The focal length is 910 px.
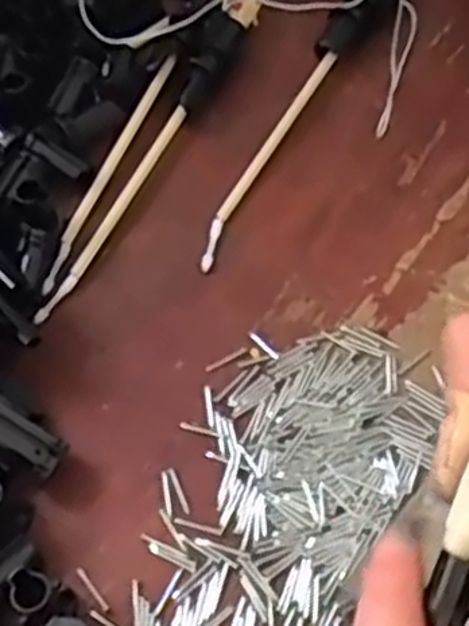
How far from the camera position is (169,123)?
501 mm

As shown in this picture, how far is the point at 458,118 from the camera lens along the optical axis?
510 millimetres

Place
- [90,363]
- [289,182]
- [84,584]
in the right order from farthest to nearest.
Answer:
1. [289,182]
2. [90,363]
3. [84,584]

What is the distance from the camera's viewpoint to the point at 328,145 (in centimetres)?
50.2

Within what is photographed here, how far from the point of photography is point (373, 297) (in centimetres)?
45.5

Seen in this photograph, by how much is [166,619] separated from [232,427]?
3.51 inches

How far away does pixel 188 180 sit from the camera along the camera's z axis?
19.53 inches

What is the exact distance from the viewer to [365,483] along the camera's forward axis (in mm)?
405

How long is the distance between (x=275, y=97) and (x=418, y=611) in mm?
355

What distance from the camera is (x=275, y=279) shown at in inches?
18.23

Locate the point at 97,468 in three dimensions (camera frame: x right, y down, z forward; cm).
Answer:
(-6.2, 7.1, 42.2)

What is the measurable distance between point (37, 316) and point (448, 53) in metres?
0.284

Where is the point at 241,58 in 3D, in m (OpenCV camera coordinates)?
(0.005, -0.149, 0.535)

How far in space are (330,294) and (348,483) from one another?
100 millimetres

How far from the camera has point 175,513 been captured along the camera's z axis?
0.407 meters

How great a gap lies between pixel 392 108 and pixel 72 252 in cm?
19.5

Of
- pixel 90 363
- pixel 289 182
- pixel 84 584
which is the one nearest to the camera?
pixel 84 584

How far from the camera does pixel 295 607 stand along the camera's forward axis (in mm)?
383

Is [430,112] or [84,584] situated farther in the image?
[430,112]

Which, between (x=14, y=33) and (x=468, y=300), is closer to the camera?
(x=468, y=300)

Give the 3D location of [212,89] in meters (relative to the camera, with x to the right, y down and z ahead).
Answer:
(-0.012, -0.127, 0.521)

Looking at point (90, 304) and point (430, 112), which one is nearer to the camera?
point (90, 304)

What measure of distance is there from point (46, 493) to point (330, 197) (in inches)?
8.18
